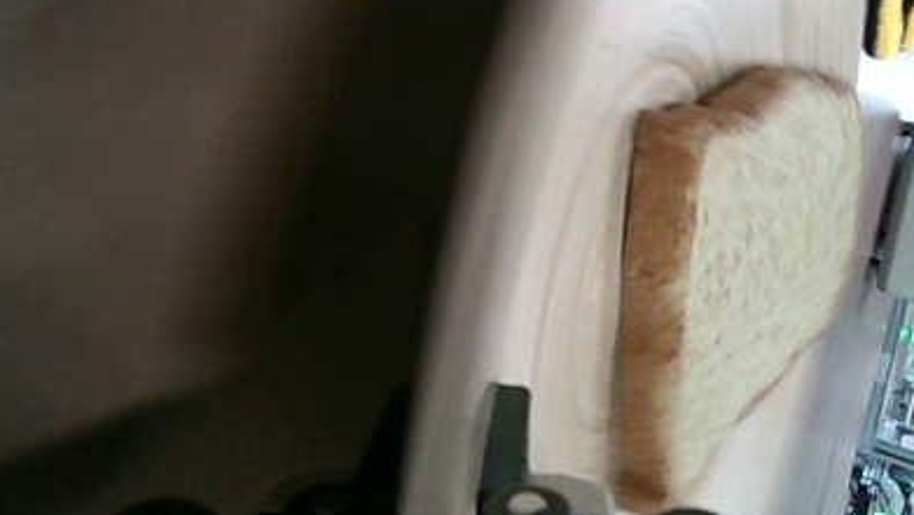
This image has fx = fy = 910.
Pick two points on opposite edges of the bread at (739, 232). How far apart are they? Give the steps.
Actual size ≈ 11.6 cm
Edge pixels: (723, 440), (752, 72)
Size in pixels = √((752 - 723)² + (440 - 72)²) = 369 px
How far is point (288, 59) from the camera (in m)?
0.14
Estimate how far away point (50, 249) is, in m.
0.11
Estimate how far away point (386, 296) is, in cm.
17.5
